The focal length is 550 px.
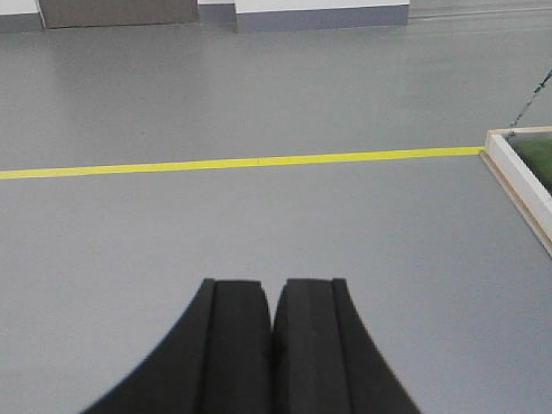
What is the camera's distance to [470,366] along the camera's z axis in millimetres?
1180

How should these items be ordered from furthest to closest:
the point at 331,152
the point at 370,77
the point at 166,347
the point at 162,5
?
the point at 162,5, the point at 370,77, the point at 331,152, the point at 166,347

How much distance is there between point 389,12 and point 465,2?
48.5 centimetres

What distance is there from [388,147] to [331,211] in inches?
17.26

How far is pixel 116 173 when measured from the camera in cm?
189.0

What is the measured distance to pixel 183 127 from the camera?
2.16 metres

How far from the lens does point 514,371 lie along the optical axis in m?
1.16

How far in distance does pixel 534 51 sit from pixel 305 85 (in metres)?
1.14

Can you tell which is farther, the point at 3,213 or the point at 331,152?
the point at 331,152

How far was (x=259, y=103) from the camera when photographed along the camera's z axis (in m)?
2.30

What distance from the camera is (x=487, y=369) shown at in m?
1.17

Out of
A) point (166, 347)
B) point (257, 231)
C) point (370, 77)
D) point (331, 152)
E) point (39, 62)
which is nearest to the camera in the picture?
point (166, 347)

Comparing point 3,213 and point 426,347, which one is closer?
point 426,347

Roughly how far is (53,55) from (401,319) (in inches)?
95.80

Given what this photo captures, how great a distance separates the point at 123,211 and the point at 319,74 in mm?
1228

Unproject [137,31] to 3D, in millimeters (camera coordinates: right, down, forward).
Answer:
(-804, -1016, 3189)

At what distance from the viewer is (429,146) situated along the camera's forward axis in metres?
1.94

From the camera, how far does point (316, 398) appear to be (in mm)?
97

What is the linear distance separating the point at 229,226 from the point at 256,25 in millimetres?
1805

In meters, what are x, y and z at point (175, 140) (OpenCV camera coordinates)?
(-0.376, -0.248, 2.068)

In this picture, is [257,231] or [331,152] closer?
[257,231]

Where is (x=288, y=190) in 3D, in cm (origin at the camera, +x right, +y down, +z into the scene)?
(4.0, -5.3, 175.6)

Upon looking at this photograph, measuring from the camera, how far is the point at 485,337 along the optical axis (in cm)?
124.0
